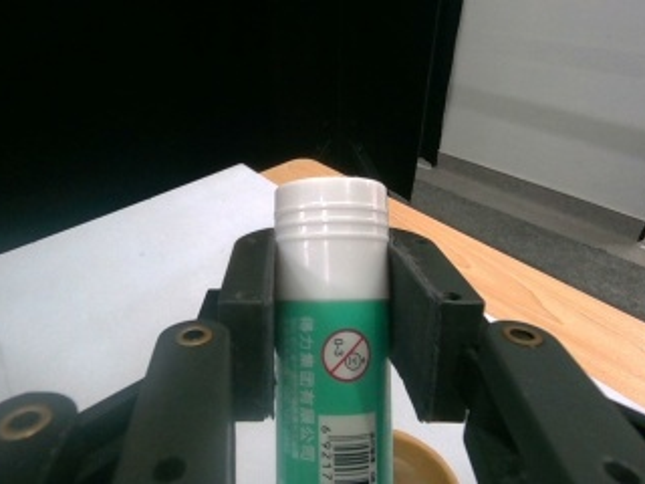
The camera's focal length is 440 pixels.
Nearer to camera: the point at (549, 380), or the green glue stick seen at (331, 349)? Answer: The point at (549, 380).
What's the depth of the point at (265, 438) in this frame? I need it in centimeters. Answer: 25.3 centimeters.
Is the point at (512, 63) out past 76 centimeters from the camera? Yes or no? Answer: Yes.
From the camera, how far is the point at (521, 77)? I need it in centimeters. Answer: 153.7 centimeters.
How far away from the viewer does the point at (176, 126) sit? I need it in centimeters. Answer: 83.7 centimeters.
